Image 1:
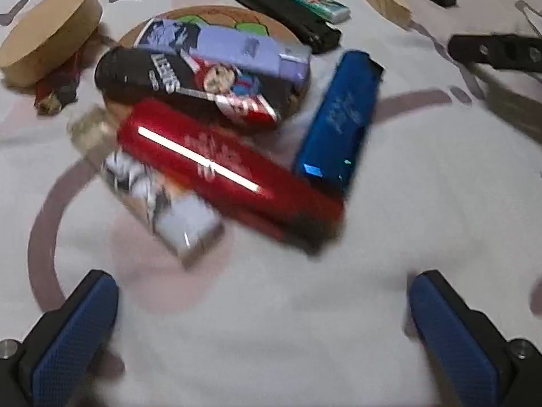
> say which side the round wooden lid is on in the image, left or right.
left
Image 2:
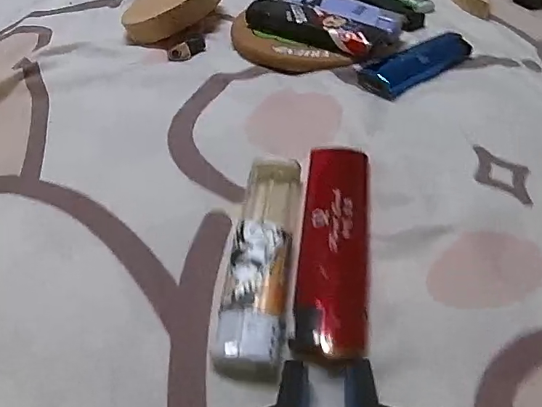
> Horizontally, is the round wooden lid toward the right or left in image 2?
left
